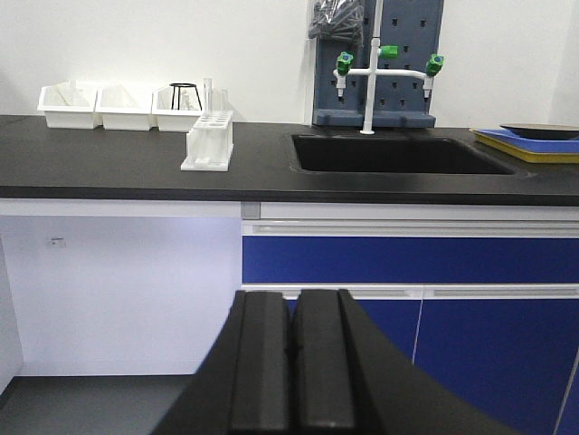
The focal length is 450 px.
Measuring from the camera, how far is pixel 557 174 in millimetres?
1034

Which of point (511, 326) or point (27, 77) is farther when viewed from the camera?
point (27, 77)

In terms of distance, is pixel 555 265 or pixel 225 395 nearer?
pixel 225 395

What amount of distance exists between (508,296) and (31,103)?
152.1 cm

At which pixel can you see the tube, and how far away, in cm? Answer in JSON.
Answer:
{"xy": [206, 95], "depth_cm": 108.0}

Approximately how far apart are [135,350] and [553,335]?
1102 millimetres

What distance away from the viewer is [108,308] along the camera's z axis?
128.6 cm

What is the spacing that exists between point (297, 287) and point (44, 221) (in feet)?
2.395

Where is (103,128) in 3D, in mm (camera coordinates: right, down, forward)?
(-547, -221, 1333)

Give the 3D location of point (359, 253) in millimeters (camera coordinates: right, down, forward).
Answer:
(145, 103, 916)

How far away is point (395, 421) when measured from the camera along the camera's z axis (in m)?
0.066

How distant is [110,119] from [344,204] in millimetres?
803

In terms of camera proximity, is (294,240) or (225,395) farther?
(294,240)

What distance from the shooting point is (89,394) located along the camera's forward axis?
1292 millimetres

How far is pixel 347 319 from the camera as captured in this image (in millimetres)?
100

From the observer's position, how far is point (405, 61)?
148.2 cm

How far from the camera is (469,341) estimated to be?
999 mm

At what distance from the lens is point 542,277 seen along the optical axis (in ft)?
3.157
